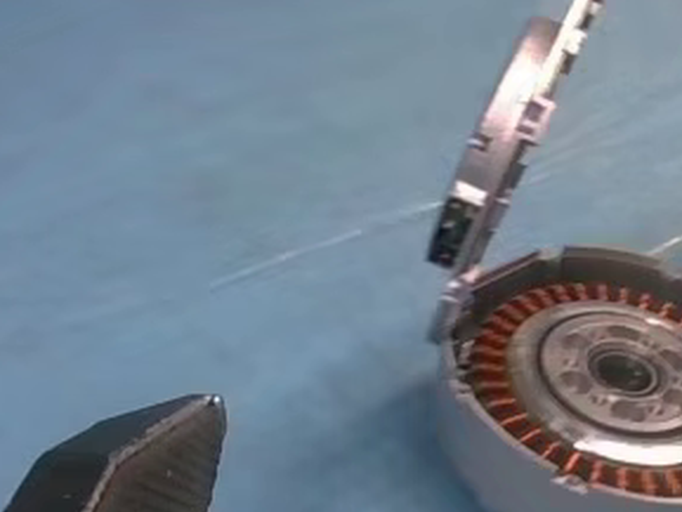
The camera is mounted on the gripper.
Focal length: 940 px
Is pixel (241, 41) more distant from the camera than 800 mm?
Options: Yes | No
No
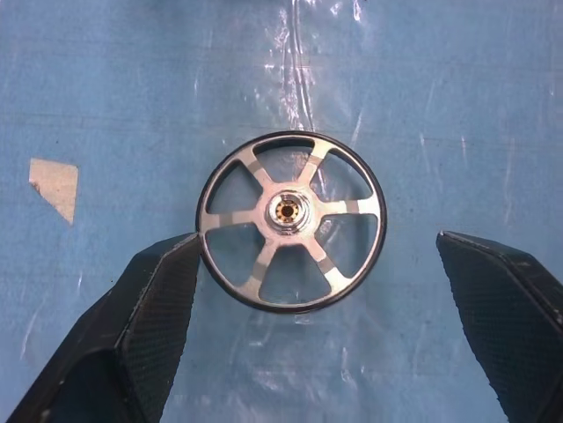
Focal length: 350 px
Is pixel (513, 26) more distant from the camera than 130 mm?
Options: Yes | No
Yes
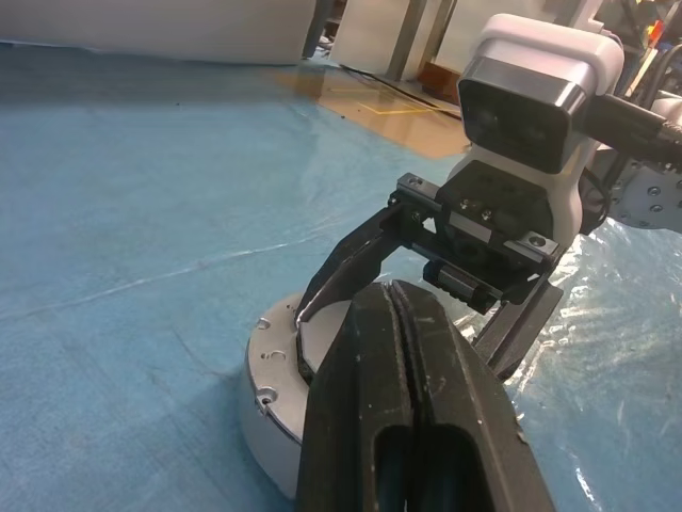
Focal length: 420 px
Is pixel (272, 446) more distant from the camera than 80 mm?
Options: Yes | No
Yes
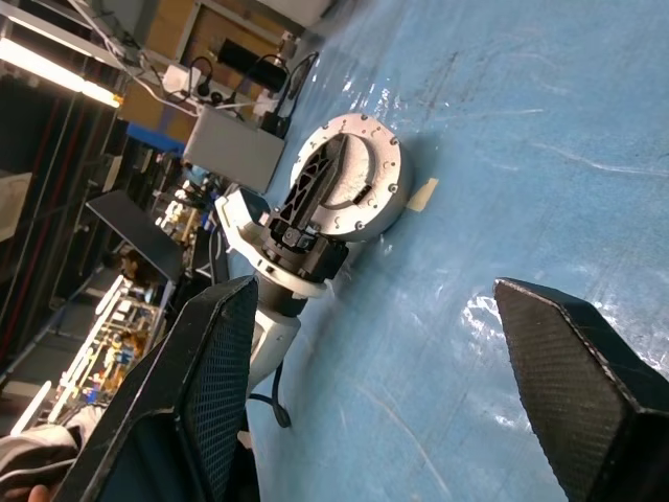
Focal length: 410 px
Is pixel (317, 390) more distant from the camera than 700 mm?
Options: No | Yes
No
